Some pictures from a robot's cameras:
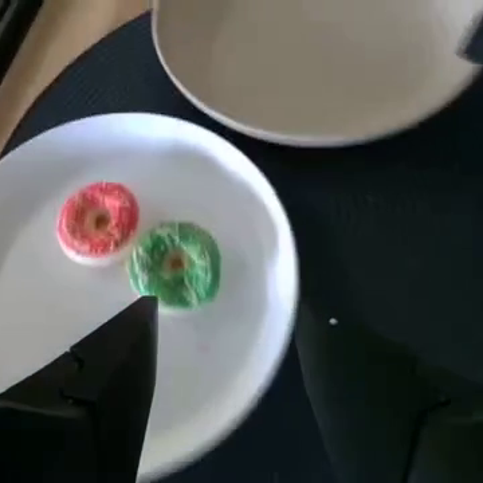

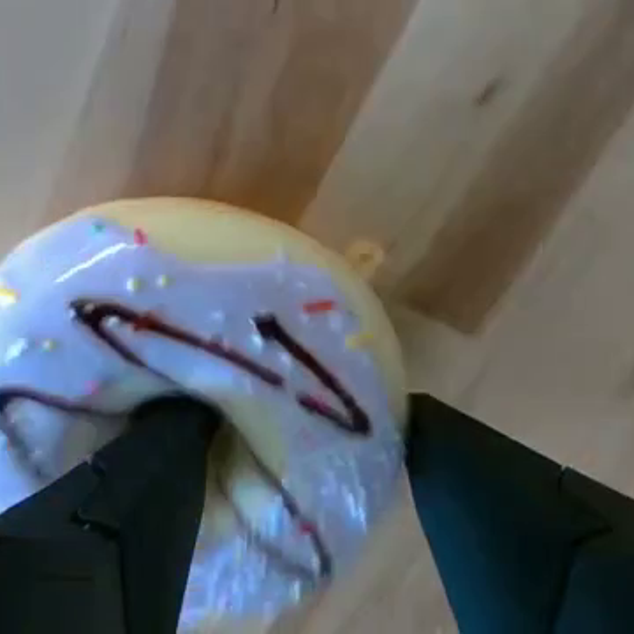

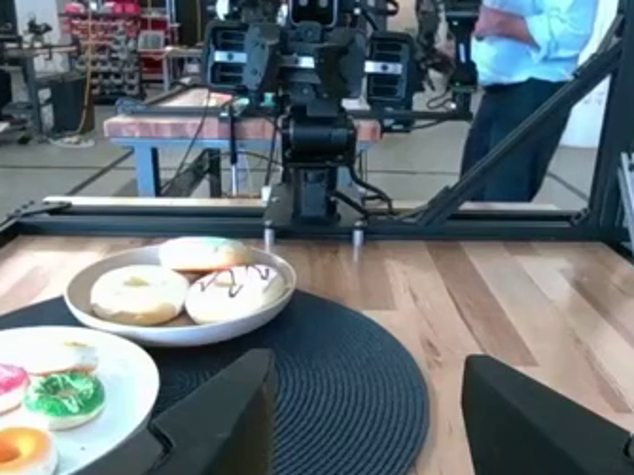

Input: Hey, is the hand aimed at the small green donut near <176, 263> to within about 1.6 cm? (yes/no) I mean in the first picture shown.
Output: no
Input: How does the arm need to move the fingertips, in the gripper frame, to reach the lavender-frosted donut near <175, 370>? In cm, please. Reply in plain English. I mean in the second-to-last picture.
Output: That's 2.4 cm left, 1.9 cm up and 1.8 cm back.
